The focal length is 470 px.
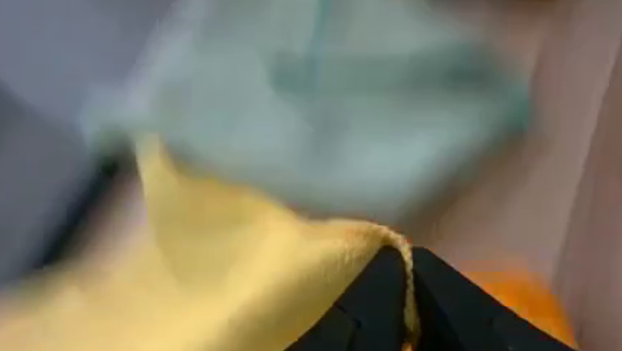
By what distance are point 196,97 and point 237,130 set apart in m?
0.064

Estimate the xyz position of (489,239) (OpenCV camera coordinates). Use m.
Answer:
(0.099, 0.035, 0.249)

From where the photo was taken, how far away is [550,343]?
2.30 inches

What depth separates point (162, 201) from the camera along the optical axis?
33.6cm

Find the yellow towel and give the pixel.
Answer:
[393,234]

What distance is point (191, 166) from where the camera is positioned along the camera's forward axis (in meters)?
0.346

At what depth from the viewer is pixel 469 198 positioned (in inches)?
10.46

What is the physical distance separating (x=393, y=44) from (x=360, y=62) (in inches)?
1.10

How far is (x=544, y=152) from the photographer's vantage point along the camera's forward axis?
0.259 meters

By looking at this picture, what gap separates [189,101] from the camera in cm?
39.1

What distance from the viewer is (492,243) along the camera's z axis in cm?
24.7

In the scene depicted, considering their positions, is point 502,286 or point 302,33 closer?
point 502,286

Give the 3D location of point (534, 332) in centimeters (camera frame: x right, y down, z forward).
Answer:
(3.1, 2.2, 6.1)

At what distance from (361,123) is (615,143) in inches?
6.15

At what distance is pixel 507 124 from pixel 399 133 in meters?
0.068

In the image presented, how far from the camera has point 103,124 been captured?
42.7 centimetres

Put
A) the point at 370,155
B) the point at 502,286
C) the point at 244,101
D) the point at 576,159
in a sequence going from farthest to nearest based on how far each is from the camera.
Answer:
the point at 244,101 > the point at 370,155 > the point at 576,159 > the point at 502,286

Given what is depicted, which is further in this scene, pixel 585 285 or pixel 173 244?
pixel 173 244
